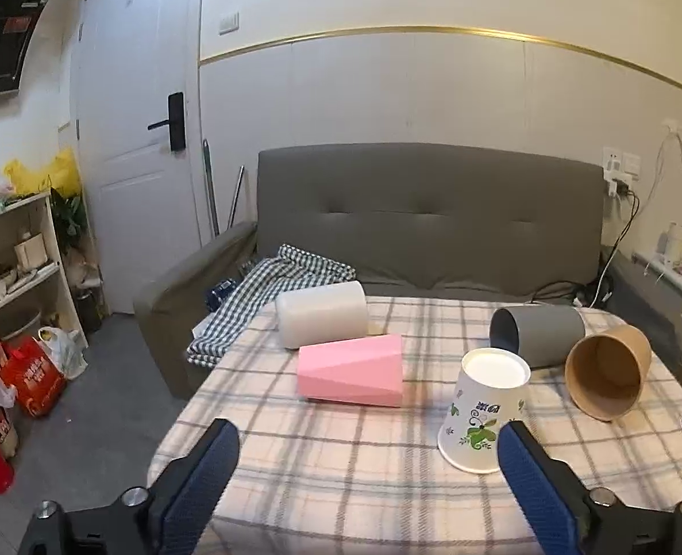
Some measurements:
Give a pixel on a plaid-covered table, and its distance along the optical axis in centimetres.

(381, 486), 22.5 centimeters

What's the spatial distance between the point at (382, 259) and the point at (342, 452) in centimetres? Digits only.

86.4

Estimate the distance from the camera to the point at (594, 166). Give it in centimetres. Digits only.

86.8

